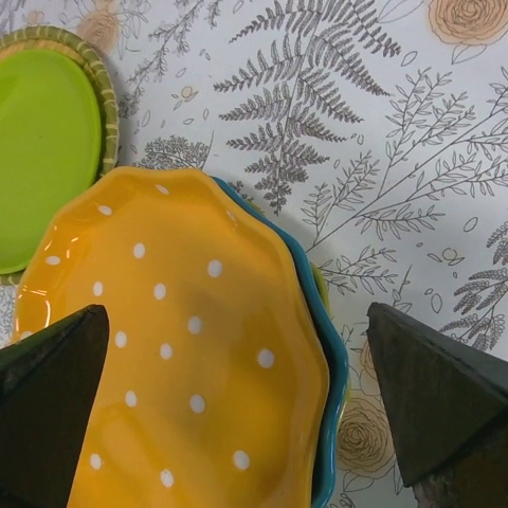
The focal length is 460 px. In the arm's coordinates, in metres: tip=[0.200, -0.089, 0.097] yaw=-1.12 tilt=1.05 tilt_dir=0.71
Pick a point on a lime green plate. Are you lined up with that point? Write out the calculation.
Lime green plate: pixel (21, 150)
Spot straight below the gripper: (272, 314)
Gap right in the image ≈ -0.194 m
Gap up in the image ≈ 0.111 m
Image right, in the arm's axes = (cos(yaw), sin(yaw)) = (cos(-1.12), sin(-1.12)) = (0.436, -0.900)
Image up, in the arm's axes = (-sin(yaw), cos(yaw)) = (0.900, 0.436)
Move = gap right · image right + gap up · image up = -0.194 · (0.436, -0.900) + 0.111 · (0.900, 0.436) = (0.015, 0.223) m
New position = tip + move = (0.200, -0.089) + (0.015, 0.223) = (0.215, 0.134) m
Length of the move = √(0.015² + 0.223²) = 0.224 m
Lined up (within 0.02 m)? 0.224 ≥ 0.02, so no
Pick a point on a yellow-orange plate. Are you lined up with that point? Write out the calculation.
Yellow-orange plate: pixel (202, 434)
Spot straight below the gripper: (272, 314)
Gap right in the image ≈ -0.039 m
Gap up in the image ≈ -0.052 m
Image right, in the arm's axes = (cos(yaw), sin(yaw)) = (cos(-1.12), sin(-1.12)) = (0.436, -0.900)
Image up, in the arm's axes = (-sin(yaw), cos(yaw)) = (0.900, 0.436)
Move = gap right · image right + gap up · image up = -0.039 · (0.436, -0.900) + (-0.052) · (0.900, 0.436) = (-0.064, 0.012) m
New position = tip + move = (0.200, -0.089) + (-0.064, 0.012) = (0.136, -0.077) m
Length of the move = √((-0.064)² + 0.012²) = 0.065 m
Lined up (within 0.02 m)? 0.065 ≥ 0.02, so no
